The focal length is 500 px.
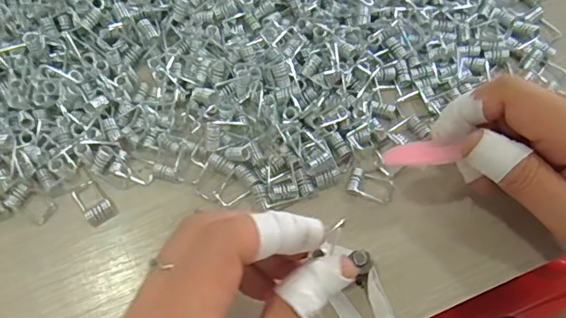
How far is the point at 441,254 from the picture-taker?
0.246 metres

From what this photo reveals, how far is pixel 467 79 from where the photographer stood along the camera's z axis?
0.276 m

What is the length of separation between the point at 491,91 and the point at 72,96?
0.209 m

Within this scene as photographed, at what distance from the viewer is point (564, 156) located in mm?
201

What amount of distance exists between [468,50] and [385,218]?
11.2 cm

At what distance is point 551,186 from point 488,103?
0.042 metres

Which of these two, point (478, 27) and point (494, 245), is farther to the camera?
point (478, 27)

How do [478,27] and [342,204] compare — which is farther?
[478,27]

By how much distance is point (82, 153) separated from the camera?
25.7cm

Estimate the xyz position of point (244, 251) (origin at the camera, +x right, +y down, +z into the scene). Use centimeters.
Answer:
(-1.2, 3.0, 16.0)

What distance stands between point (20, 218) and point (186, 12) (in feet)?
0.481

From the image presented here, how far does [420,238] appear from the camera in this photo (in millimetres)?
249

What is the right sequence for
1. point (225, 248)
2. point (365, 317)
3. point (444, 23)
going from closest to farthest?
1. point (225, 248)
2. point (365, 317)
3. point (444, 23)

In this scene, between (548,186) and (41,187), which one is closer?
(548,186)

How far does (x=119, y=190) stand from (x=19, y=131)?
6.1 cm

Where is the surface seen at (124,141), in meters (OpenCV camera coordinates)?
(-0.085, -0.010, 0.267)

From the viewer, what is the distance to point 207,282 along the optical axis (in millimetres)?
152

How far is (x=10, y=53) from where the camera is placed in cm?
28.1

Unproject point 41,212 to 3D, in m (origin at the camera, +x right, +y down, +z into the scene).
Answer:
(-0.124, 0.027, 0.254)

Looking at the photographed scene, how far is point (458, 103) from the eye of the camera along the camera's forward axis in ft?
0.730

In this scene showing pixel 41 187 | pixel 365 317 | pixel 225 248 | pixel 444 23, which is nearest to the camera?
pixel 225 248

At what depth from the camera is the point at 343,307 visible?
235 mm
